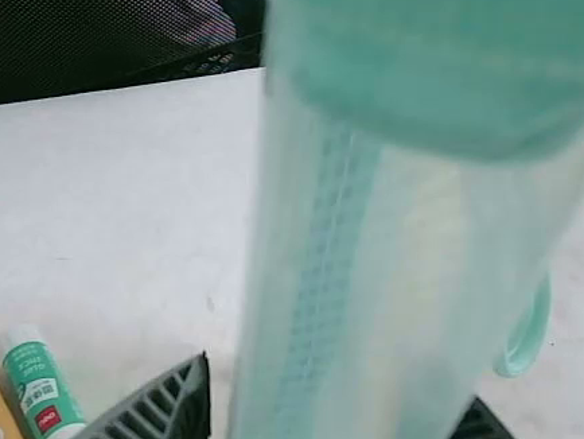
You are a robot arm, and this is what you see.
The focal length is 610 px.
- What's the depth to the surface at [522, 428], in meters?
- 0.244 m
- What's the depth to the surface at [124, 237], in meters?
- 0.333 m
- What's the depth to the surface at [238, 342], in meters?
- 0.275 m
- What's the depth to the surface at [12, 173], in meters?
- 0.382 m
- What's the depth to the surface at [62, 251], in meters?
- 0.325 m
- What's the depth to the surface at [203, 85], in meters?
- 0.457 m
